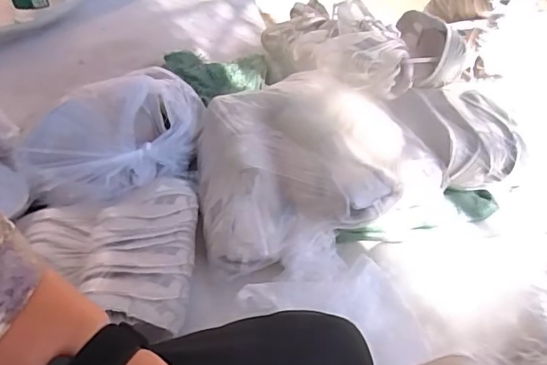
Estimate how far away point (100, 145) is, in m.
0.82
